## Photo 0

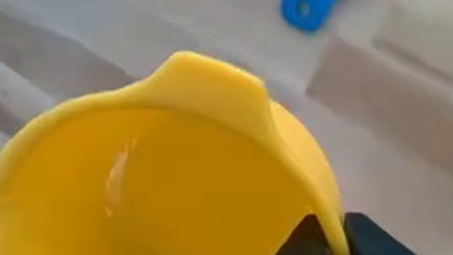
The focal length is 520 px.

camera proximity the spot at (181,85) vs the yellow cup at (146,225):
the spot at (181,85)
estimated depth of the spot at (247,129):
98 mm
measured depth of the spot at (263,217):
130 mm
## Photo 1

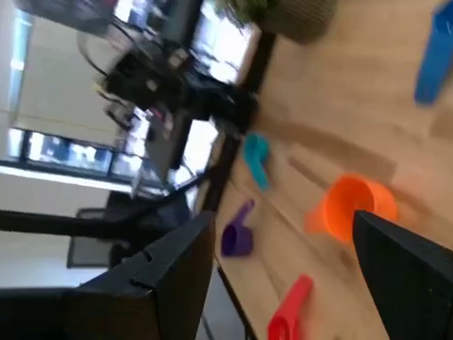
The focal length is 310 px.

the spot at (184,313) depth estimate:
76 mm
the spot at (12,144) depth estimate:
3158 mm
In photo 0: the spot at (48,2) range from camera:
403 mm
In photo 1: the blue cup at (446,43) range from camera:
320 mm
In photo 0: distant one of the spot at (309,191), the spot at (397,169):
the spot at (397,169)
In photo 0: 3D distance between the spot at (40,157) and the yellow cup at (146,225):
35 mm
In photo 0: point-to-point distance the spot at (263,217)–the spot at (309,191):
40 mm
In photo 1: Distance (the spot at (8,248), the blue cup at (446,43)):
3782 mm
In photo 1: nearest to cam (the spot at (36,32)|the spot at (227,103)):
the spot at (227,103)
